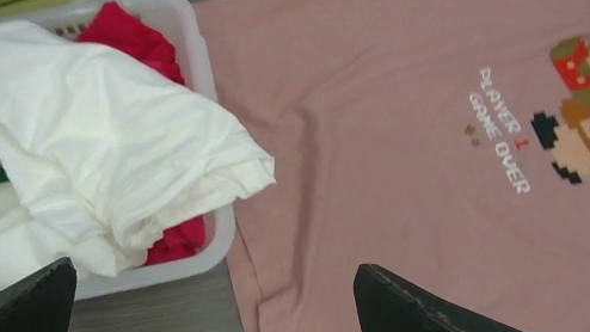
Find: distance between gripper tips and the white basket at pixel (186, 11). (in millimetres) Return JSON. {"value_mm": 322}
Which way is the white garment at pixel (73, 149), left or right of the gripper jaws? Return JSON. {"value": "left"}
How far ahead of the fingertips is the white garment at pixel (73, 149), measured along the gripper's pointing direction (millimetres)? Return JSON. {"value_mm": 165}
